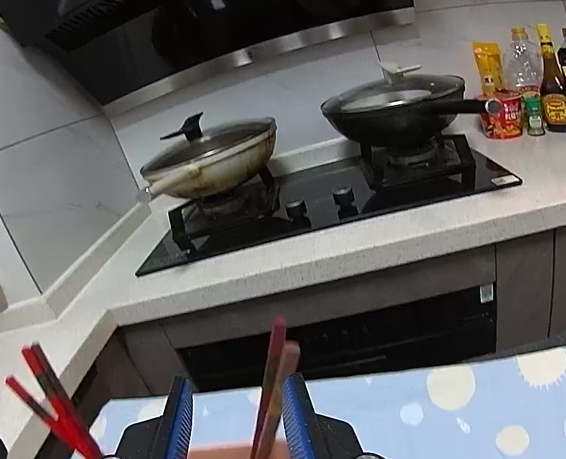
range to the spot at pixel 357,206:
75 cm
depth to the spot at pixel 106,2:
75 cm
more distant: the spot at pixel 141,294 or the spot at pixel 442,383:
The spot at pixel 141,294
the spot at pixel 258,262 depth value:
67 cm
the spot at pixel 220,67 z-depth:
103 cm
real distance the spot at pixel 258,262 to the spot at pixel 442,383:
37 cm
the spot at pixel 322,341 z-depth:
70 cm
